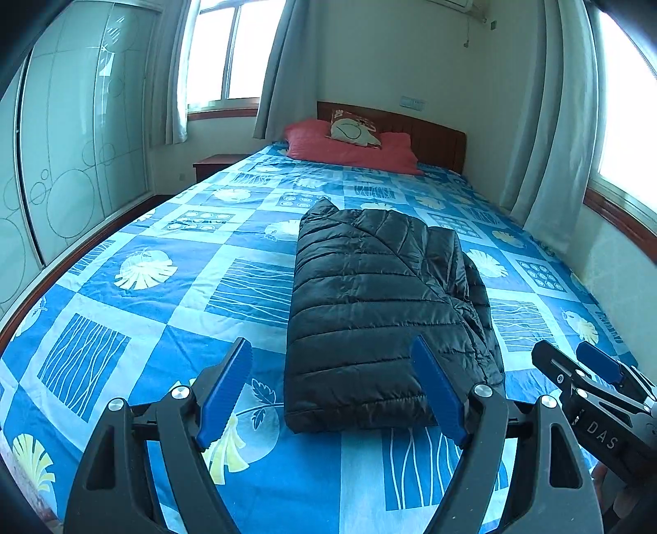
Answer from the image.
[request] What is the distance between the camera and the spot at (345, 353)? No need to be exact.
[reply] 22 centimetres
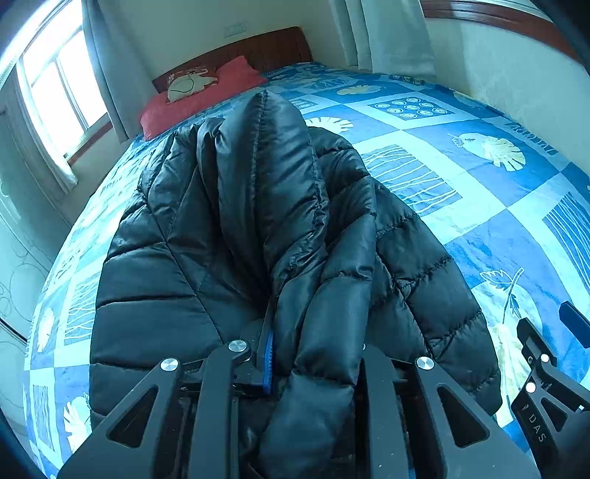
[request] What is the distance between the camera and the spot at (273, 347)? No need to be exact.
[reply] 8 centimetres
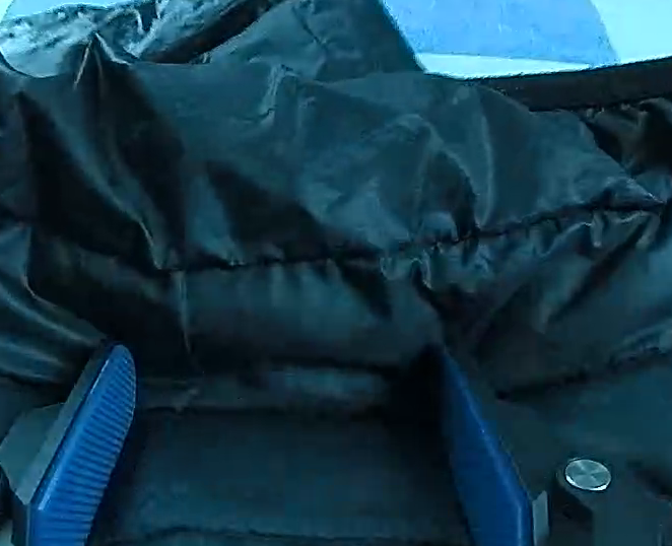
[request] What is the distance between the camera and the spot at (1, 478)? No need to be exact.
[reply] 7 centimetres
